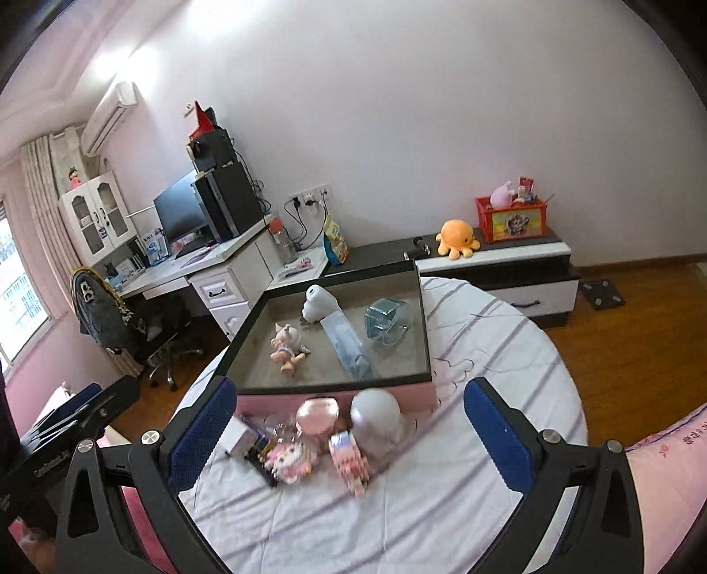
**Question:** Is the orange plush @ (x=458, y=239) less than 2.4 m from the camera?
**Answer:** Yep

**Question:** Judge whether the grey dome @ (x=376, y=417) lies more than 0.1 m away from the camera.
**Answer:** Yep

**Question:** how far away is the white box @ (x=241, y=437) from the small doll @ (x=287, y=347)
**Answer:** 0.14 m

**Question:** Which of these is closer to the viewer: the pink block toy @ (x=349, y=457) or the red crate @ (x=513, y=218)?
**Answer:** The pink block toy

